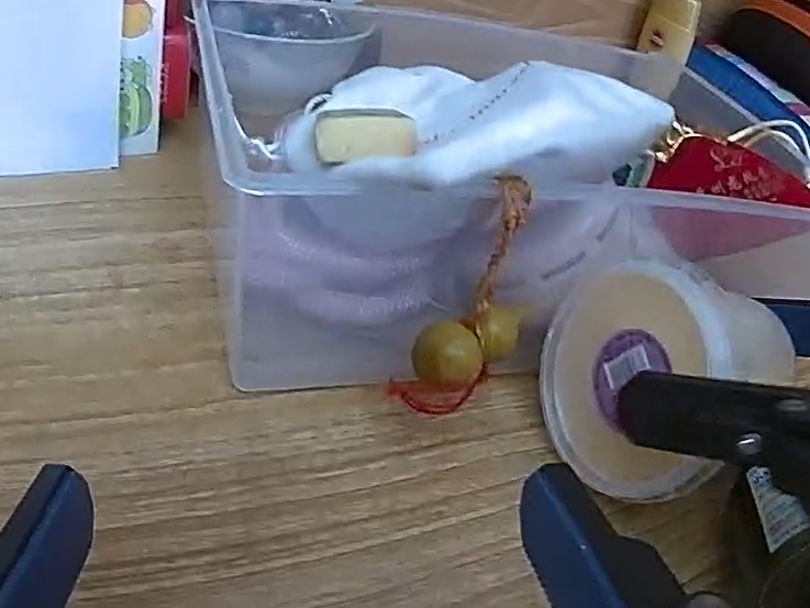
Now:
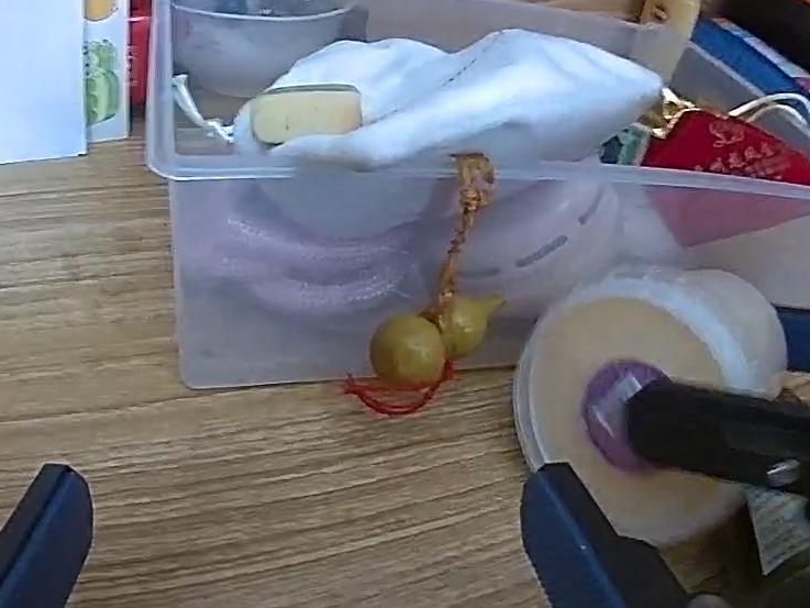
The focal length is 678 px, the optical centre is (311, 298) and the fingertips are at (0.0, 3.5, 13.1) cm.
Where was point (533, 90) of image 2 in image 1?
[565, 120]
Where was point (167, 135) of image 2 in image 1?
[238, 151]
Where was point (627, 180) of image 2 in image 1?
[636, 201]
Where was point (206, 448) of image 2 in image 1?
[259, 446]
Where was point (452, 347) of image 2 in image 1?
[488, 353]
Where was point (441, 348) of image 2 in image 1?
[478, 353]
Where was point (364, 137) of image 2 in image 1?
[428, 161]
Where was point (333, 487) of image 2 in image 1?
[377, 482]
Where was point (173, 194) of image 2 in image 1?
[238, 207]
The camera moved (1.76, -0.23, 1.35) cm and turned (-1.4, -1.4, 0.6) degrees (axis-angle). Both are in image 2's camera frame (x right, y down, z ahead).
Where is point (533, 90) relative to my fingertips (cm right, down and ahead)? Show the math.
In image 1: (565, 120)
Lens distortion: too large to triangulate
Depth by eye: about 13.9 cm
Right of the camera: about 4.9 cm
Down from the camera: about -4.6 cm
From the fingertips = (right, down, depth) - fingertips = (4.9, -4.6, 13.9) - (0.0, 3.5, 13.1) = (4.9, -8.1, 0.8) cm
Would the fingertips close on that exact spot? no
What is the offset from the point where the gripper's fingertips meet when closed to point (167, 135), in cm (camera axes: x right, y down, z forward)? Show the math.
In image 1: (238, 151)
Lens distortion: small
With the camera's turn undone = (238, 151) rotated by (1.4, 1.4, -0.6) degrees = (253, 135)
Shift in x = 253 - 167 = 86 px
Pixels from centre = 253 - 311 = -58 px
Depth = (focal length * move right - pixels from centre * move ahead) / shift = (678 * 1.76 - (-58) * 1.35) / 86 = (1193.28 - (-78.3)) / 86 = 1271.58 / 86 = 14.8 cm
Right of the camera: about -3.2 cm
Down from the camera: about -3.7 cm
From the fingertips = (right, down, depth) - fingertips = (-3.2, -3.7, 14.8) - (0.0, 3.5, 13.1) = (-3.2, -7.2, 1.7) cm
Would the fingertips close on that exact spot? no
